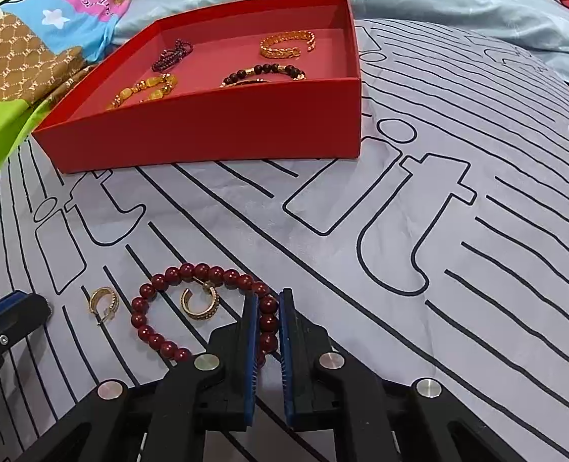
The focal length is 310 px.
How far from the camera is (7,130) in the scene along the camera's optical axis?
11.46 inches

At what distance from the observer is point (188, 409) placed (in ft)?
0.197

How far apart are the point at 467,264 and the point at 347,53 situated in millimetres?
222

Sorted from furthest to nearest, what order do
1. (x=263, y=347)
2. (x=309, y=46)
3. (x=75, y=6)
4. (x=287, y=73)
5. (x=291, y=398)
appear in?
(x=75, y=6)
(x=309, y=46)
(x=287, y=73)
(x=263, y=347)
(x=291, y=398)

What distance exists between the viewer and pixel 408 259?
0.432 ft

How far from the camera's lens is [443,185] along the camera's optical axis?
0.499 feet

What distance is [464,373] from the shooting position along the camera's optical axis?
9.9 cm

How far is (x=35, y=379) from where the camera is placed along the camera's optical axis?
0.117m

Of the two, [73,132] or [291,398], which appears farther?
[73,132]

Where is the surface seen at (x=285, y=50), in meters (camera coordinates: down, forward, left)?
(-0.169, 0.258, -0.003)

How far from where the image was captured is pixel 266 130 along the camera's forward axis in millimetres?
160

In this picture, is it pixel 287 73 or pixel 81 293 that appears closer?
pixel 81 293

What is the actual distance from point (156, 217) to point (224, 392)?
0.406 feet

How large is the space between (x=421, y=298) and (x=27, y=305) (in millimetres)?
195

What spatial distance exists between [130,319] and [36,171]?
21.9 centimetres

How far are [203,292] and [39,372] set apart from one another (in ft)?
0.364

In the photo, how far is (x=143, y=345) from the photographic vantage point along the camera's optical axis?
0.126 metres

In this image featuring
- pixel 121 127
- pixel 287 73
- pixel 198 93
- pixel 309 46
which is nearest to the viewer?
pixel 198 93

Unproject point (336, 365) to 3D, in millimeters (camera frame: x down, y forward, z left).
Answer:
(36, 77, -14)

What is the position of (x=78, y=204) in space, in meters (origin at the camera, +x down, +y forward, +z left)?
(-0.018, 0.189, 0.148)

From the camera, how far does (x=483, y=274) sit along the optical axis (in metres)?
0.120

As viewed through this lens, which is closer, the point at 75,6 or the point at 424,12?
the point at 424,12

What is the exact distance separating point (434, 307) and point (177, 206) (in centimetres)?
14.2
